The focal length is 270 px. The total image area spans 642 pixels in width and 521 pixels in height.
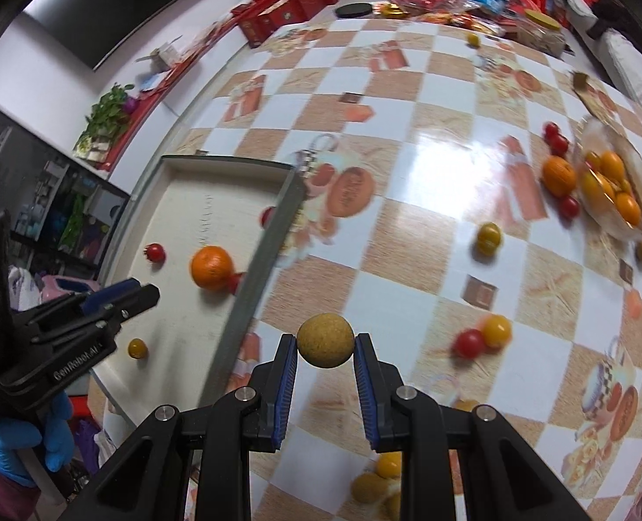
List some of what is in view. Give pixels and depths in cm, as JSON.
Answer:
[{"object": "checked counter", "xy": [418, 283], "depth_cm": 18.9}, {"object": "longan", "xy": [325, 341], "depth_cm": 11.1}]

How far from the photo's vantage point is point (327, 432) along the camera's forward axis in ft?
0.567

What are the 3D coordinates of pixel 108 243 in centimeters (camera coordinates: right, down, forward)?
(-122.7, -11.9, 119.7)

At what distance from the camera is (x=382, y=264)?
7.93 inches

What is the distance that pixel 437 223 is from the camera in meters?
0.198

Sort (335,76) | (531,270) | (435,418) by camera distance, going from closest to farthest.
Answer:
(435,418), (531,270), (335,76)

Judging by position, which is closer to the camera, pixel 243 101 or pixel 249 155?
pixel 249 155

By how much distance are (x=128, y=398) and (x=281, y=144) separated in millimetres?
341

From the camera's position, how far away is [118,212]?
1206 mm

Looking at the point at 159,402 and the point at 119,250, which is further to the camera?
the point at 119,250

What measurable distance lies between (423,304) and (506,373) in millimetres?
84

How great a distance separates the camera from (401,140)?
232 millimetres

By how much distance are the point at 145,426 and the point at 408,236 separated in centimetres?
20.1

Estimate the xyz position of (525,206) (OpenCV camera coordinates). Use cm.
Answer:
(17.3, -4.9, 17.8)

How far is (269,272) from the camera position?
22.6cm

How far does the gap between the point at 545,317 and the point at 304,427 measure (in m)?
0.205

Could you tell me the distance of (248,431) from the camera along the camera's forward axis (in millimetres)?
60

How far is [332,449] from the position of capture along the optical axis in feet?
0.548
